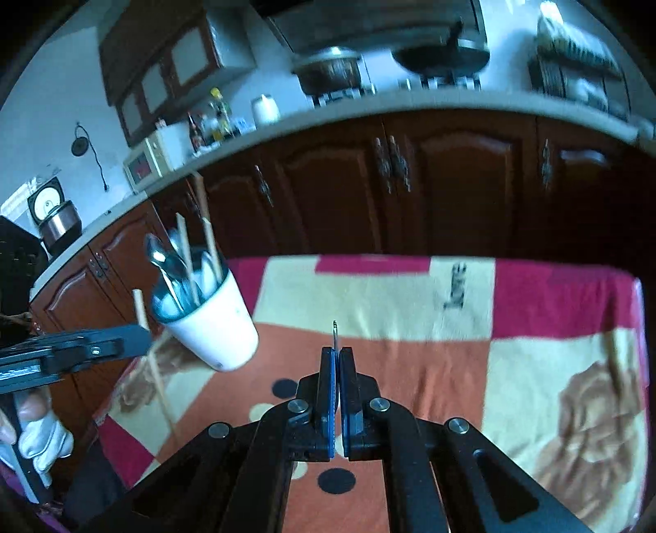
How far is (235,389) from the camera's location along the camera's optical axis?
0.967 ft

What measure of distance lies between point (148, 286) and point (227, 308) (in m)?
1.159

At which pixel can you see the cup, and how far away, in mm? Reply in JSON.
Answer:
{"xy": [212, 328], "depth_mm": 271}

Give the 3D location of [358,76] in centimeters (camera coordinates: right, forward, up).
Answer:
(9.4, 62.1, 72.7)

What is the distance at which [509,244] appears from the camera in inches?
23.03

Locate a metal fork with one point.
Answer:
[335, 333]

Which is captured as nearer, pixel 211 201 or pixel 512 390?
pixel 512 390

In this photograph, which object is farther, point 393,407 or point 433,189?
point 433,189

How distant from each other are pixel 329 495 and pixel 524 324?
272 millimetres

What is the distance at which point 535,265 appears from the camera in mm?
239

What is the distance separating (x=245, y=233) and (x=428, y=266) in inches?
32.38

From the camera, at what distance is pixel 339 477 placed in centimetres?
18.7

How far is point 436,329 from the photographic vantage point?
275 millimetres

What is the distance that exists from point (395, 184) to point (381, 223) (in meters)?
0.130

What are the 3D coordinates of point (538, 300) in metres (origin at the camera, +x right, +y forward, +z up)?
(0.247, 0.226, -0.010)

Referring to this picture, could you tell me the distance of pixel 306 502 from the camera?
0.559ft

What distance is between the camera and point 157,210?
1.056 meters

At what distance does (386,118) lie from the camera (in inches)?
19.89

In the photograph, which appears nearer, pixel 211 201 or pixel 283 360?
pixel 283 360
